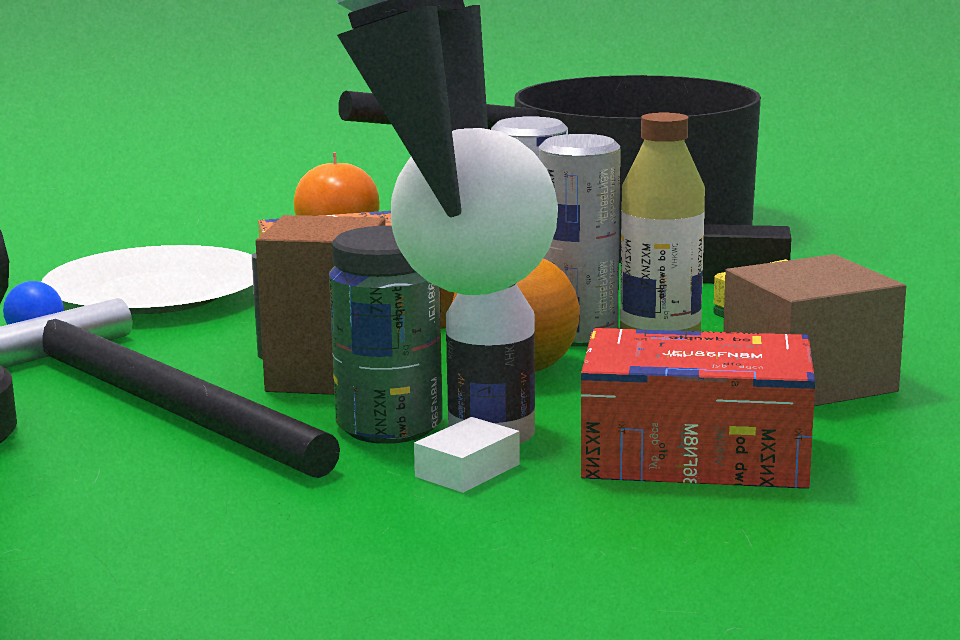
the box near (697,407) depth (m) = 0.83
farther item, the spot at (347,193) vs the bottle near (492,360) = spot at (347,193)
the spot at (822,379) vs the spot at (66,97) nearer camera = spot at (822,379)
